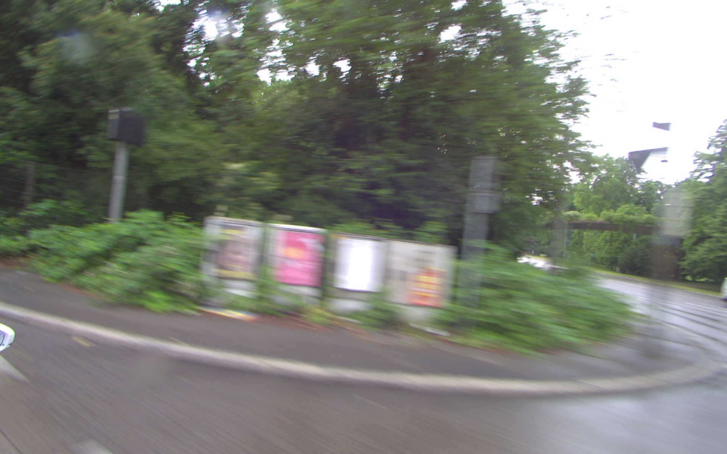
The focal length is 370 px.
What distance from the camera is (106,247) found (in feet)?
20.8

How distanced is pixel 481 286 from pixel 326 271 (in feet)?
9.35

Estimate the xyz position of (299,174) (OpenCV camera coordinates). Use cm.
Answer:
(-211, -193, 1201)

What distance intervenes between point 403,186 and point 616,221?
2298 inches

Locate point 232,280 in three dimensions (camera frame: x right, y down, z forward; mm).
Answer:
(-2157, 677, 6061)

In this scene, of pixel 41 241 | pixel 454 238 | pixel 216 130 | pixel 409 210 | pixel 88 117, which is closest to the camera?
pixel 41 241

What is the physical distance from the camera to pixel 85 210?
28.2 feet

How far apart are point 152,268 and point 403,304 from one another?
4095 mm

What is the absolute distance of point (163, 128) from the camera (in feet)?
38.7

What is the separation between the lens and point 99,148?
8.37m

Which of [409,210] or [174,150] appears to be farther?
[409,210]

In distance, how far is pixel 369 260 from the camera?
6.48 metres

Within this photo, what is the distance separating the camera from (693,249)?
46.4 meters

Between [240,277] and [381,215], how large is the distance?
5825mm

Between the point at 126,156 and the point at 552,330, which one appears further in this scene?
the point at 126,156

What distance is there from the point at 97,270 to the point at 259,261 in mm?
2689

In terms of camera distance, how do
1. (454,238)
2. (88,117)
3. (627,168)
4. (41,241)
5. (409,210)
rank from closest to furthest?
(41,241) → (627,168) → (88,117) → (409,210) → (454,238)

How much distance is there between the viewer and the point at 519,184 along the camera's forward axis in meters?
10.9

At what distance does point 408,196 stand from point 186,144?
5594mm

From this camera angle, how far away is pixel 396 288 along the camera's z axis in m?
6.57

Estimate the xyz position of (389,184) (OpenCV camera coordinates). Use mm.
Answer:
(699, -1474, 10817)

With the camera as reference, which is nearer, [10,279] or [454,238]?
[10,279]

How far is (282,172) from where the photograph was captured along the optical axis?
12210 millimetres
